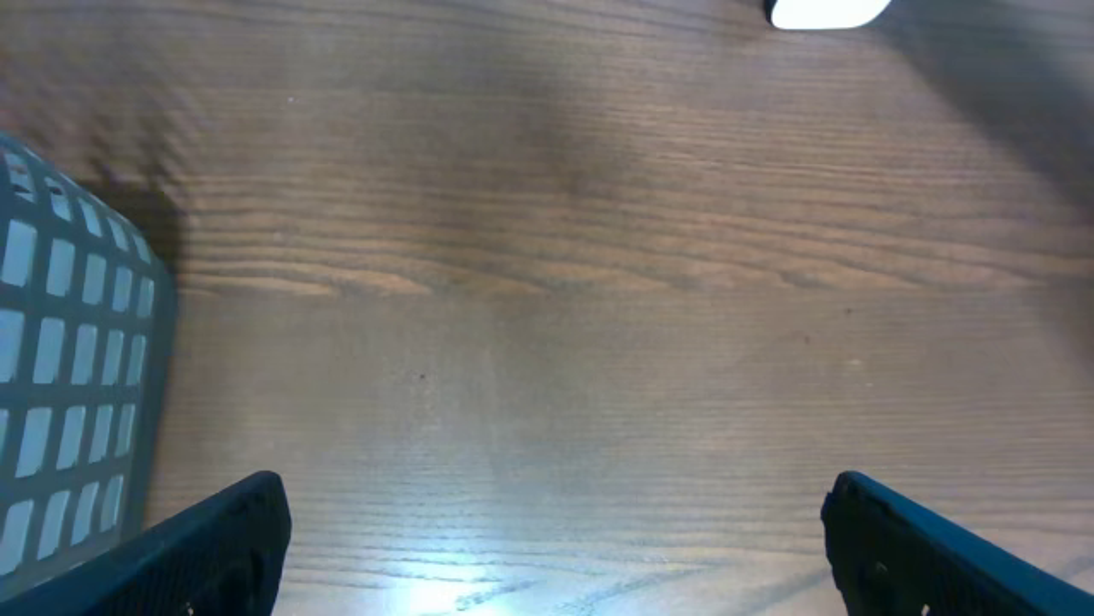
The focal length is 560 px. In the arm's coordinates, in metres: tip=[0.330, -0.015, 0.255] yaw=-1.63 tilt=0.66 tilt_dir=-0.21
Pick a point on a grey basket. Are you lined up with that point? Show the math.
Grey basket: at (86, 281)
Going straight down, the gripper lands at: (504, 442)
Offset right in the picture ~ -0.193 m
Offset up in the picture ~ 0.075 m
Picture right, in the arm's axes = (cos(yaw), sin(yaw)) = (cos(-1.63), sin(-1.63)) = (-0.059, -0.998)
Picture up, in the arm's axes = (-sin(yaw), cos(yaw)) = (0.998, -0.059)
Move = offset right * picture right + offset up * picture up = -0.193 * (-0.059, -0.998) + 0.075 * (0.998, -0.059) = (0.086, 0.188) m
Target = tip + move = (0.330, -0.015) + (0.086, 0.188) = (0.416, 0.173) m
Length of the move = sqrt(0.086**2 + 0.188**2) = 0.207 m
Lined up (within 0.02 m)? 0.207 >= 0.02, so no
